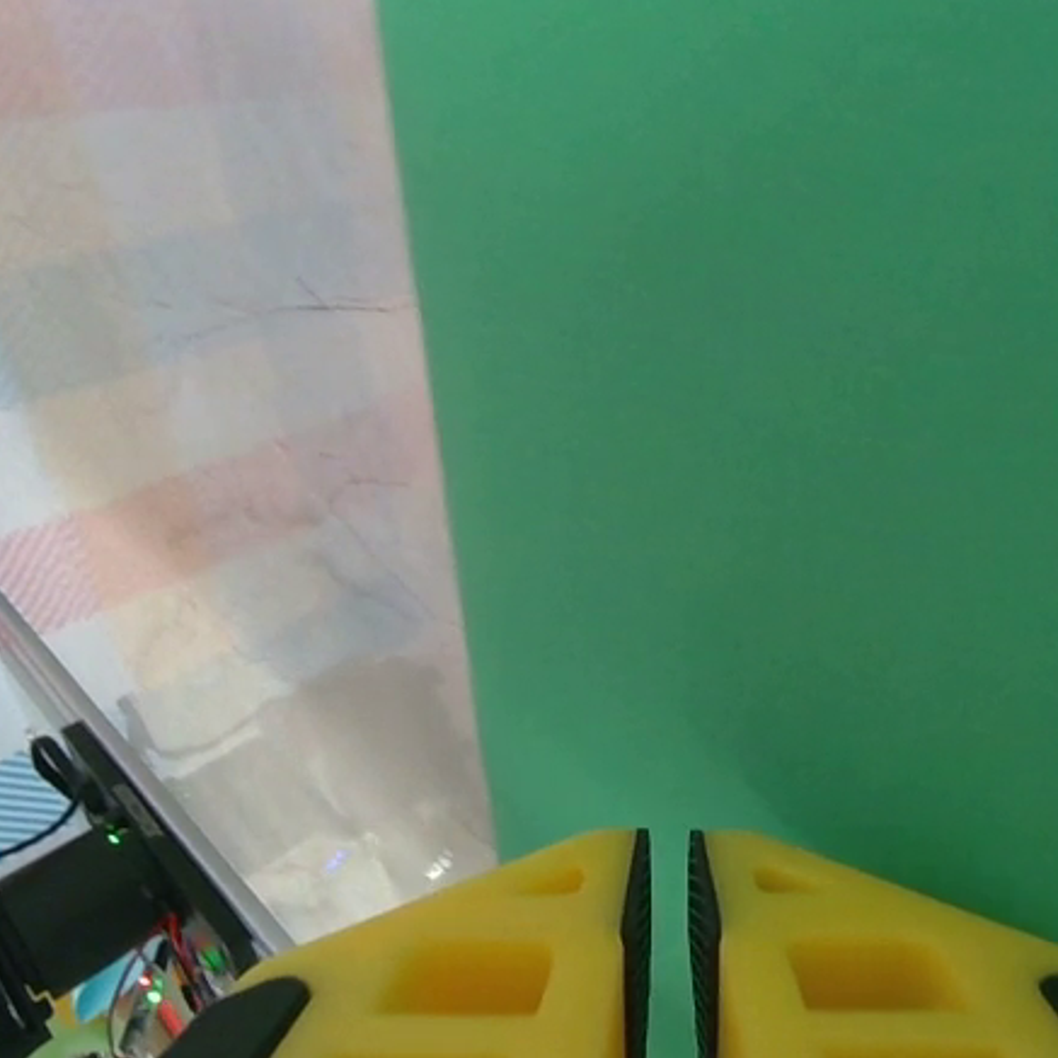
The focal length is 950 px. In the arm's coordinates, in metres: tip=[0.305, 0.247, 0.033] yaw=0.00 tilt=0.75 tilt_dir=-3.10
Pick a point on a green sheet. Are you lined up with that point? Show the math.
Green sheet: pixel (904, 299)
Where the gripper would land if lowered vertically: (790, 773)
Gap right in the picture ≈ 0.008 m
Gap up in the picture ≈ 0.054 m
Picture right, in the arm's axes = (cos(yaw), sin(yaw)) = (cos(0.00), sin(0.00)) = (1.000, 0.000)
Picture up, in the arm's axes = (-sin(yaw), cos(yaw)) = (0.000, 1.000)
Move = gap right × picture right + gap up × picture up = 0.008 × (1.000, 0.000) + 0.054 × (0.000, 1.000) = (0.008, 0.054) m
Target = tip + move = (0.305, 0.247) + (0.008, 0.054) = (0.313, 0.301) m
Length of the move = √(0.008² + 0.054²) = 0.055 m
Lined up (within 0.02 m)? 0.055 ≥ 0.02, so no
